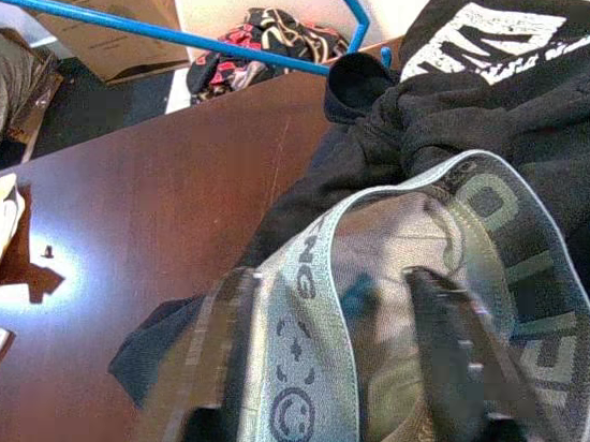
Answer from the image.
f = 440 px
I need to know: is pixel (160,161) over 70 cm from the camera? No.
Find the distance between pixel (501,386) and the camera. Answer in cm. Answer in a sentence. From the lens, pixel (501,386) is about 6.8 cm away.
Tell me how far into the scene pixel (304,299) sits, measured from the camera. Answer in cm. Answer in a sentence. The distance from the camera to pixel (304,299) is 10.9 cm.
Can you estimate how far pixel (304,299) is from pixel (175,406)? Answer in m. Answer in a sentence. The Euclidean distance from pixel (175,406) to pixel (304,299) measures 0.049 m.
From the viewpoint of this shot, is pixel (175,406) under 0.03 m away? No.
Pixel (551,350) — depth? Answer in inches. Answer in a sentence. Pixel (551,350) appears at a camera distance of 4.7 in.
